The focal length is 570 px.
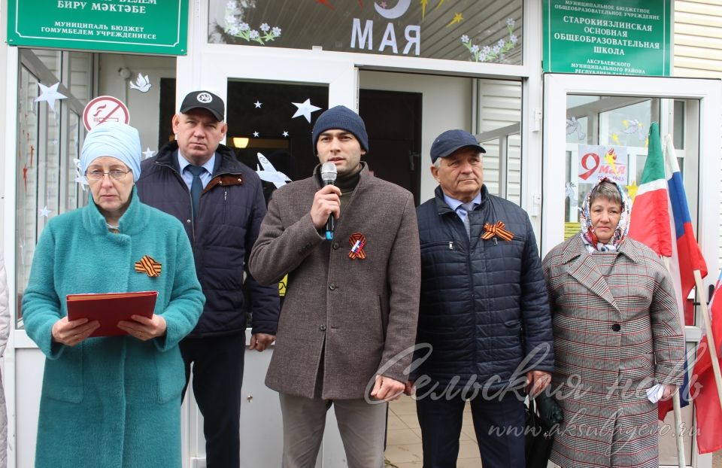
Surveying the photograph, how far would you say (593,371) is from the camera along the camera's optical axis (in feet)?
8.74

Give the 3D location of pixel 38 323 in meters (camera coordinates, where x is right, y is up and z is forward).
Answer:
(-1.04, -0.29, 1.85)

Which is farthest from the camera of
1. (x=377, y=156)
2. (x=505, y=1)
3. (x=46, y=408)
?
(x=377, y=156)

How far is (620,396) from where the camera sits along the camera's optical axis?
2639mm

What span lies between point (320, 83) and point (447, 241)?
1.48 meters

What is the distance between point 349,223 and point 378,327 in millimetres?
415

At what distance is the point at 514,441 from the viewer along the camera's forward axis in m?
2.50

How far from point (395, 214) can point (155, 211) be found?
0.90m

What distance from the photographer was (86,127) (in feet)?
10.9

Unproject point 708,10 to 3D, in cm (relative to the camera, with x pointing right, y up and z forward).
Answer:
(307, 198, 506)

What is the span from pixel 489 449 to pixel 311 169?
1894 millimetres

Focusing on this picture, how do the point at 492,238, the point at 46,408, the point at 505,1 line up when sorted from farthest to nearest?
the point at 505,1, the point at 492,238, the point at 46,408

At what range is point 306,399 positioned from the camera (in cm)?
221

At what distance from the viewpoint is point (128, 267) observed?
1965 mm

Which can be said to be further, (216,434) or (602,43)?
(602,43)

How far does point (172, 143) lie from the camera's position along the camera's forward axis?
2.73 meters

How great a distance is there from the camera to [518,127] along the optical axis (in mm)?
4785

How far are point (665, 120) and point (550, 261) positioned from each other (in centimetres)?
182

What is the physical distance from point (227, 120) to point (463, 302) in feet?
5.97

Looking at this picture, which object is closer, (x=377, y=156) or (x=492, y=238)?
(x=492, y=238)

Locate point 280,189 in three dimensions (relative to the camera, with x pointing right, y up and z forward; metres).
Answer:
(-0.33, 0.18, 2.35)

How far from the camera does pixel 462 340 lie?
2.45m

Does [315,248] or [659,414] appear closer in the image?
[315,248]
